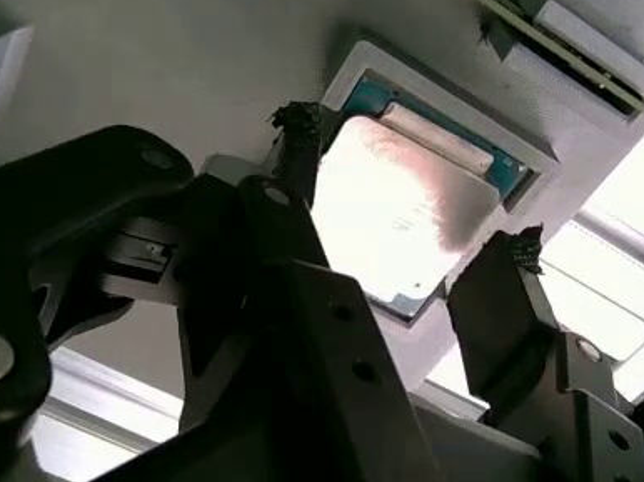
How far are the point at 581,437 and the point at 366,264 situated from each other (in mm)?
90

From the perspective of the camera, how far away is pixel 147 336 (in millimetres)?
209

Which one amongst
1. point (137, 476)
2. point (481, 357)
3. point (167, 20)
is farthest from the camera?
point (167, 20)

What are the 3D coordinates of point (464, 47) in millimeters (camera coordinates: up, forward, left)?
(46, 155, -34)

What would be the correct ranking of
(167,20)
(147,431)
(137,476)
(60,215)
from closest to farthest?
1. (137,476)
2. (60,215)
3. (167,20)
4. (147,431)

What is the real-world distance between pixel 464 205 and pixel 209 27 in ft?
0.244

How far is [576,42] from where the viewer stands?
0.131 meters

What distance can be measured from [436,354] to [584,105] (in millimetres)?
93

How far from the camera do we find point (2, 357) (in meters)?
0.066

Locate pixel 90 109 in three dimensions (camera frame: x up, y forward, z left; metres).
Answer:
(0.034, 0.171, 0.059)

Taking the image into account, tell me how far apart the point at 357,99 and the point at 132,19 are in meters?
0.057

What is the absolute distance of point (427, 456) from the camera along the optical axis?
7.1 centimetres

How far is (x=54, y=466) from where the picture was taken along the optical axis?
25.4 cm

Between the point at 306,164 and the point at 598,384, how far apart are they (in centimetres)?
6.5

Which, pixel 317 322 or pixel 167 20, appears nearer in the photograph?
pixel 317 322

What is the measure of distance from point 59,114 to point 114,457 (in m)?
0.137

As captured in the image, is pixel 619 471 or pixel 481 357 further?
pixel 481 357

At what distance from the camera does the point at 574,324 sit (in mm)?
204

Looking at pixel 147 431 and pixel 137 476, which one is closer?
pixel 137 476

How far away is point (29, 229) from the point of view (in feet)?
0.271

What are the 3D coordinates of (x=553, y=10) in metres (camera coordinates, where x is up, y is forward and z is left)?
(0.045, 0.129, -0.045)

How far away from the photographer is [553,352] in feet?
0.379

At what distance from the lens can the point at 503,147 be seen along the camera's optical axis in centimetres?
15.6
